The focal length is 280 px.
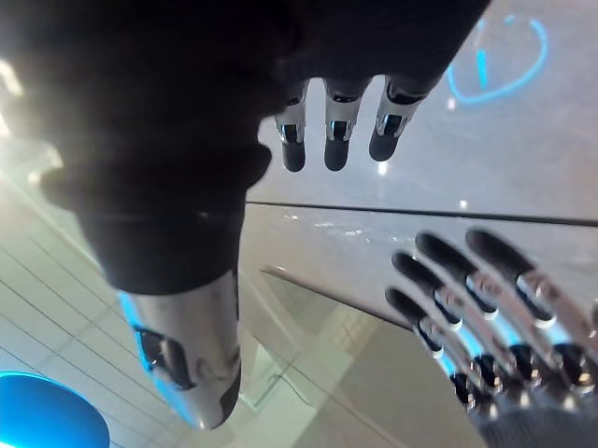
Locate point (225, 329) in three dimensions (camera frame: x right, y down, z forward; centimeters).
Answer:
(-1.7, 2.5, 7.2)

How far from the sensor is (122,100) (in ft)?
0.140

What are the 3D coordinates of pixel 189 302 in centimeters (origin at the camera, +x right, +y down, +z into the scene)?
(-2.2, 1.5, 6.1)

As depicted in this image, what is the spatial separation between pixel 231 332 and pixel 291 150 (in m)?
0.113

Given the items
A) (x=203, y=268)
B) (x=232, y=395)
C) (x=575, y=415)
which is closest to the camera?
(x=203, y=268)

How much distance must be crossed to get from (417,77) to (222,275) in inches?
3.02

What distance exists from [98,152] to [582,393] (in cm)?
20.6

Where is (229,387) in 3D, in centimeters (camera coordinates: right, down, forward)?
(-1.8, 4.5, 8.2)

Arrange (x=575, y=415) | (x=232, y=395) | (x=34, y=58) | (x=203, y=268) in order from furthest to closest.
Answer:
(x=575, y=415)
(x=232, y=395)
(x=203, y=268)
(x=34, y=58)

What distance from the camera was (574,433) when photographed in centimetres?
12.5

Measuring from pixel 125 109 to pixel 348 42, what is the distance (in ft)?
0.155

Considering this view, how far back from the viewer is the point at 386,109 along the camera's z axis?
0.129 m

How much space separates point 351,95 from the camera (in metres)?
0.114

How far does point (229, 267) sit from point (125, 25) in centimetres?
4.6

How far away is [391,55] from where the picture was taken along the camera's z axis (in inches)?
2.66

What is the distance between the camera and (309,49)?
2.38 inches

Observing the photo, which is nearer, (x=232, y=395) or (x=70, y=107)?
(x=70, y=107)

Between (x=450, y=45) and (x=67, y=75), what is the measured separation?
0.266 ft

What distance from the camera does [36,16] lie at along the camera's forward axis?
34 mm

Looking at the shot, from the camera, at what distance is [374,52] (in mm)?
65

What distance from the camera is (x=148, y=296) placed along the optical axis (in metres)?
0.059

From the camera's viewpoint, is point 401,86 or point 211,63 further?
point 401,86

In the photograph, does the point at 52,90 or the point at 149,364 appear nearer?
the point at 52,90
